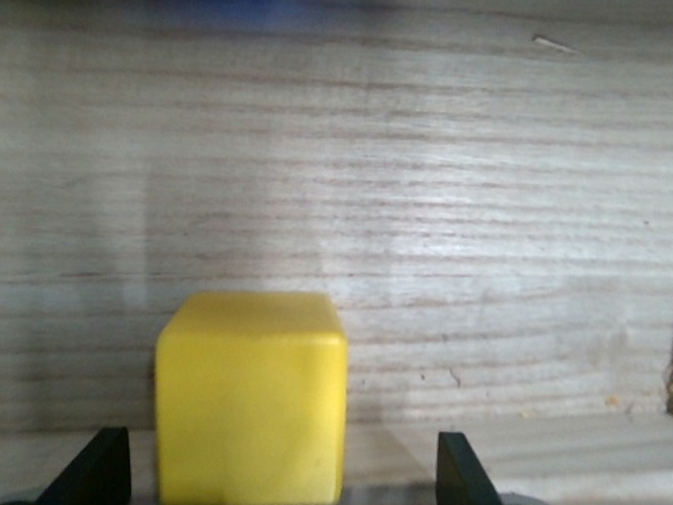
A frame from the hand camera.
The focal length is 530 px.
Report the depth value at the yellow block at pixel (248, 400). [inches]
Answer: Approximately 5.1 in.
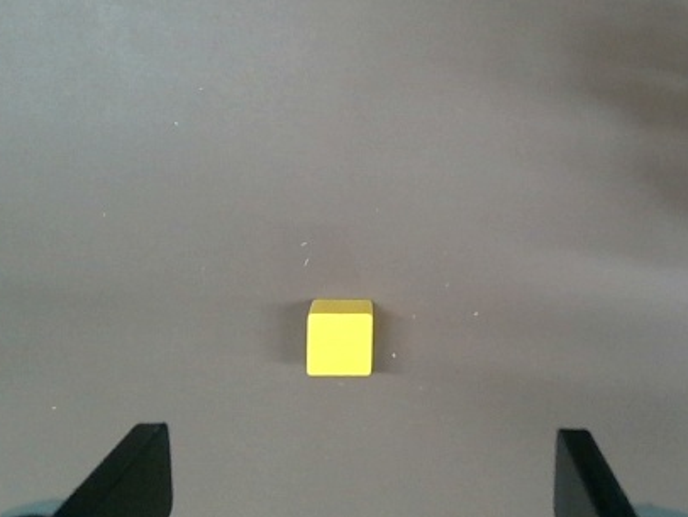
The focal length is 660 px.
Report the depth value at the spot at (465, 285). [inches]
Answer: Approximately 21.5 in.
